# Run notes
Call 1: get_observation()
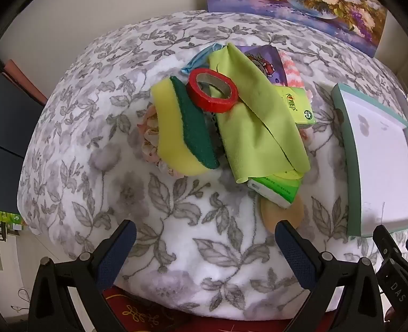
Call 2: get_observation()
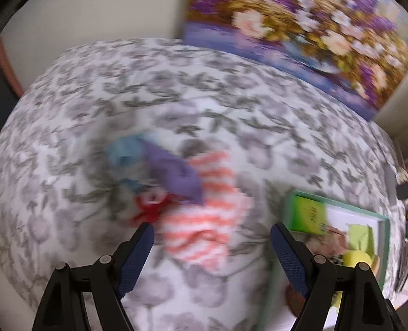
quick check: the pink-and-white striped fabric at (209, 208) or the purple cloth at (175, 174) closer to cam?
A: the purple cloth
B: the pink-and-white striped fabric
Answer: A
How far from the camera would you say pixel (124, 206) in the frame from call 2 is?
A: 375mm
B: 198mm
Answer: B
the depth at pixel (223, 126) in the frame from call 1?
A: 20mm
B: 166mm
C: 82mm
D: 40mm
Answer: B
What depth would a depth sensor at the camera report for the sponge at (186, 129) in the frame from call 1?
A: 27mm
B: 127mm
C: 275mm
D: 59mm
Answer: B
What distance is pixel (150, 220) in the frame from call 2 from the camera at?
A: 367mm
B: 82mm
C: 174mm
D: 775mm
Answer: C
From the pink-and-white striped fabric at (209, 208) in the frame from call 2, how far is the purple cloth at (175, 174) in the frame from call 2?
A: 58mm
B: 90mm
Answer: A
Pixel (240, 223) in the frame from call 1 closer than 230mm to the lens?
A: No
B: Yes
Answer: B
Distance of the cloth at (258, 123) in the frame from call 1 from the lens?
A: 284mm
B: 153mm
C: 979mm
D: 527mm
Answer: B
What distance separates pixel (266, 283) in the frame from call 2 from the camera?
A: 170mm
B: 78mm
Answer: A
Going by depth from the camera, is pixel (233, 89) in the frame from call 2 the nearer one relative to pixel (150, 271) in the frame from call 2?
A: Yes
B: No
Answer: B
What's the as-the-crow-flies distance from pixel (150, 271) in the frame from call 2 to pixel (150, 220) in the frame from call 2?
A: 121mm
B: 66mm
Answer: B
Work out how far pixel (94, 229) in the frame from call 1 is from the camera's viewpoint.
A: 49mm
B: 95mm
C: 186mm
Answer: C
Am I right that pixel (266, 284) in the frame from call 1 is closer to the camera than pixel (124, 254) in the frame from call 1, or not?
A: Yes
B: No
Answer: B
